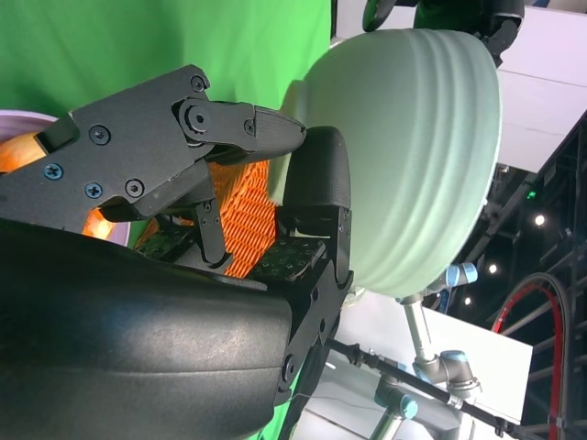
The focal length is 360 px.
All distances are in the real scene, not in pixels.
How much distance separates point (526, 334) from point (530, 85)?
3.811m

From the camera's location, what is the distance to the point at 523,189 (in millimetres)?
4855

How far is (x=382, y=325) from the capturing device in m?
1.942

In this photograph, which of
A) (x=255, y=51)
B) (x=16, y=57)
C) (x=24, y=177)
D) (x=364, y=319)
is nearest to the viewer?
(x=24, y=177)

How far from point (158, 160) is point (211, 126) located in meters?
0.023

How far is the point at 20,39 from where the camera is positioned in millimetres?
215

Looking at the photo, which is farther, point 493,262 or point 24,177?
point 493,262

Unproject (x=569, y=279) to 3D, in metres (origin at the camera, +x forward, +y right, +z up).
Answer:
(4.148, 3.183, -0.709)

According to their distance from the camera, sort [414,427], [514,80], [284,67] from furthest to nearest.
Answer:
[514,80] > [414,427] > [284,67]

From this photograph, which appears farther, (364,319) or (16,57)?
(364,319)

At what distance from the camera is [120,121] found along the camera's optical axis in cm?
9.9

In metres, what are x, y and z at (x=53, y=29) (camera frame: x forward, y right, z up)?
(0.232, -0.161, 0.125)

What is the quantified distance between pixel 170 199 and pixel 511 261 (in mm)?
5896

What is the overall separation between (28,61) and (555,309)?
513.2 centimetres

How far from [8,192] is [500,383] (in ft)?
7.111

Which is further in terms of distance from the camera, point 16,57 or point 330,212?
point 16,57

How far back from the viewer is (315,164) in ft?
0.581

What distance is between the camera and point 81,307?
0.061m

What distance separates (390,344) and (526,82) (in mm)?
1893

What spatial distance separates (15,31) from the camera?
210 mm

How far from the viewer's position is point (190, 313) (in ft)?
0.241

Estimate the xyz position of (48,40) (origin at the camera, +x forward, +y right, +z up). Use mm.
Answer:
(230, -164, 116)

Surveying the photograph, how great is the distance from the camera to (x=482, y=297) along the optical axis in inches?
203.50
